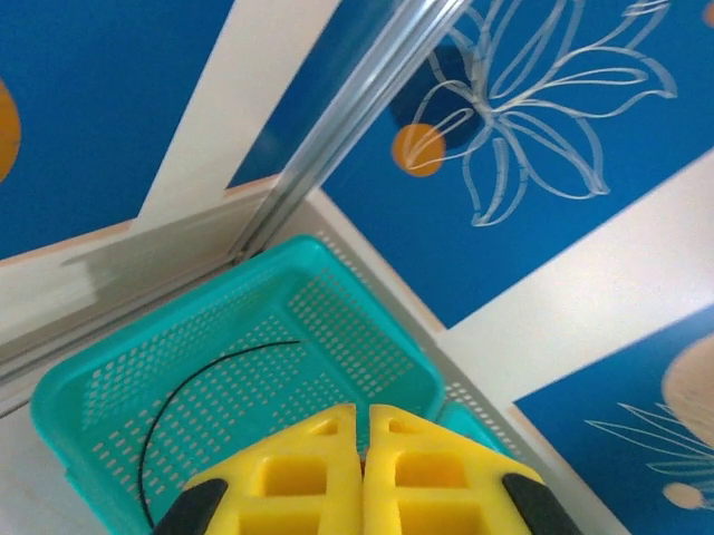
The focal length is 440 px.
> Checking: how far is pixel (166,419) from my camera right now in cm? Just the number.
41.5
> the depth at pixel (654,479) in cm? Just the number.
51.0
> Depth of pixel (560,337) from the viewer in cm? Just the number.
50.1
